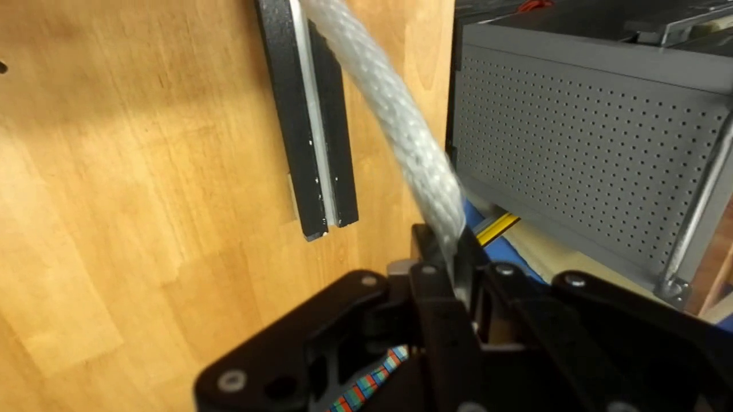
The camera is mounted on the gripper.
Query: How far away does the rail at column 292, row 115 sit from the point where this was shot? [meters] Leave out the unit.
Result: 0.397
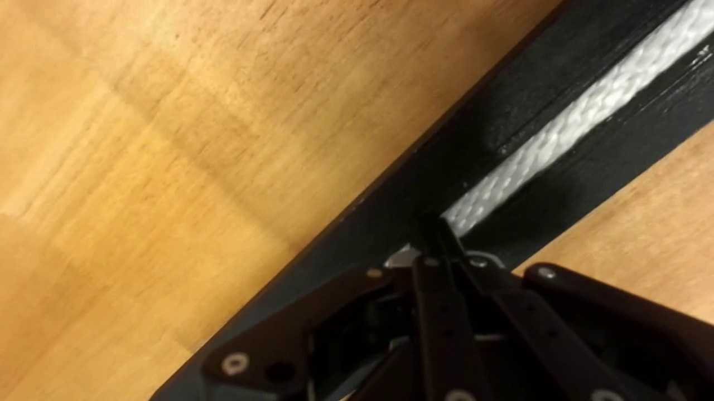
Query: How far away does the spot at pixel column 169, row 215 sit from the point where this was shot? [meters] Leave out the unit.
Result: 0.239
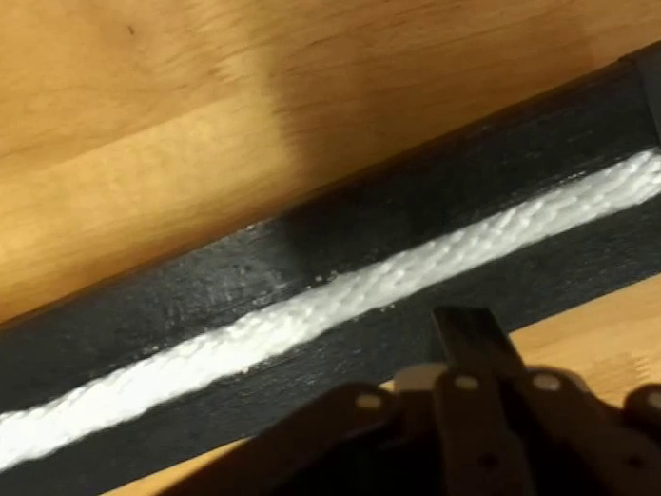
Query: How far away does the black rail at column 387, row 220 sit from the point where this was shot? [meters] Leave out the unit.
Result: 0.217
